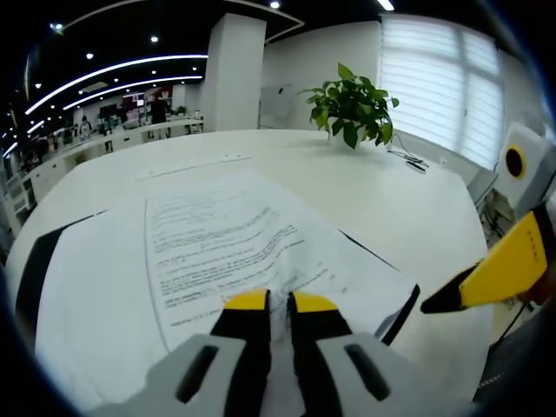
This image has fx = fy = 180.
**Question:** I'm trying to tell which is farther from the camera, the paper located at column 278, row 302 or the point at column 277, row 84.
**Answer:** the point at column 277, row 84

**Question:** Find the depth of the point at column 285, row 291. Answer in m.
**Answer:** 0.120 metres

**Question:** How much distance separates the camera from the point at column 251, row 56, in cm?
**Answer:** 205.8 centimetres

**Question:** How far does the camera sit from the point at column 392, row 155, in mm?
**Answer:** 840 millimetres

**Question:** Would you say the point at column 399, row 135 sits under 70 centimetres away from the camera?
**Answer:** no

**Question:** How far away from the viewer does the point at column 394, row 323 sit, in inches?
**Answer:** 4.0 inches

